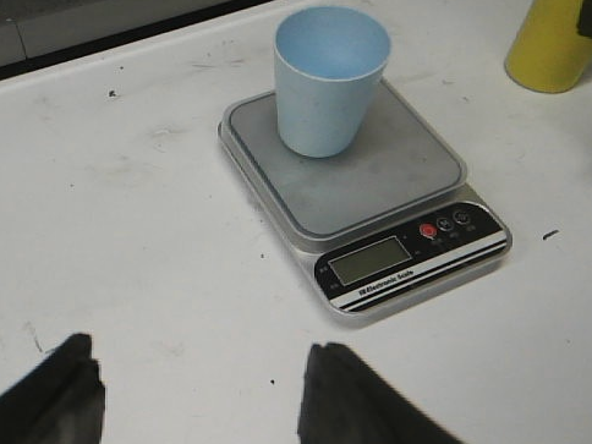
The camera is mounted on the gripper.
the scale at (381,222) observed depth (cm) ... 41.8
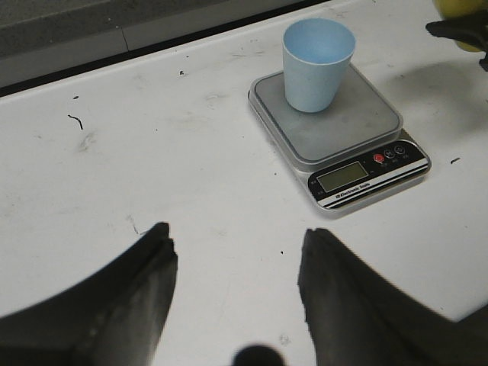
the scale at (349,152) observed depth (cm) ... 41.6
